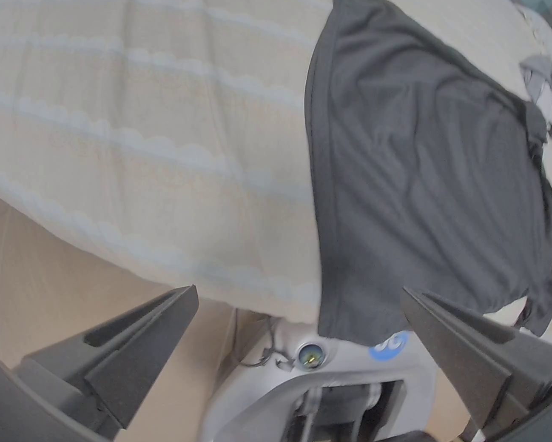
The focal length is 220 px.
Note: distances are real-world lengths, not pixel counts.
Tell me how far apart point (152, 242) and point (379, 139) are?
209 mm

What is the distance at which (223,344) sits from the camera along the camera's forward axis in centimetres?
55.1

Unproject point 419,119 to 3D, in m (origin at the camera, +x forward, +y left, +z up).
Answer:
(0.190, -0.153, 0.105)

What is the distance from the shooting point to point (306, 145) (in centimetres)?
17.0

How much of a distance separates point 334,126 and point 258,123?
65mm

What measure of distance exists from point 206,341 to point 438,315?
0.608 meters

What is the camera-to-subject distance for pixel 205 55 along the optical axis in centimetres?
15.6

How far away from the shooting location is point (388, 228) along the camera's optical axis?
0.177 meters

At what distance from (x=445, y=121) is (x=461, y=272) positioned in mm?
178

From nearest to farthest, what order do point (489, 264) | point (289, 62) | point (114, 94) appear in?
1. point (114, 94)
2. point (289, 62)
3. point (489, 264)

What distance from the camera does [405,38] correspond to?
0.182 meters

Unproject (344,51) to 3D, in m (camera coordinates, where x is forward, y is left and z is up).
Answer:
(0.174, -0.067, 0.169)

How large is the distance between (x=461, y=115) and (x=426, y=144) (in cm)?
9.8

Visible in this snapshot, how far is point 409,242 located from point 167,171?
21.1cm

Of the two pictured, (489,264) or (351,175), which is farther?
(489,264)

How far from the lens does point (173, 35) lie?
15.0cm

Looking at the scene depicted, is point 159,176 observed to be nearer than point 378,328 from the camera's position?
Yes

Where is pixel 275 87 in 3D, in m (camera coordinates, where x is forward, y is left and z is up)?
(0.167, 0.002, 0.113)

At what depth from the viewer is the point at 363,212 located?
174mm

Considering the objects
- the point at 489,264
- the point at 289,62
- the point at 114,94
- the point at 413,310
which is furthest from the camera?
the point at 489,264

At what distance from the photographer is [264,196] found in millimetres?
164

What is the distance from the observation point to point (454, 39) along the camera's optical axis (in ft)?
0.718
